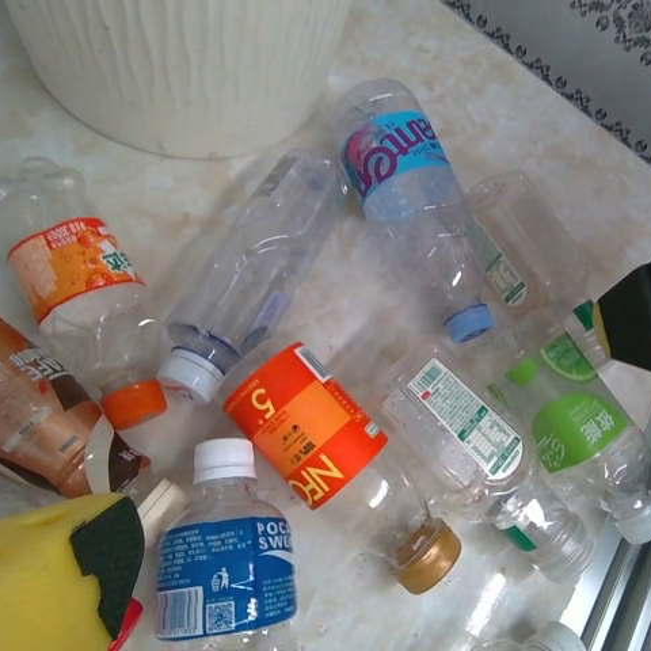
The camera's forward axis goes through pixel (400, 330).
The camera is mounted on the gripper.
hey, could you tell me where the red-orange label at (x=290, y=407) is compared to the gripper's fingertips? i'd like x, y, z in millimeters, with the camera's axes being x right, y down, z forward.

(-57, 6, 181)

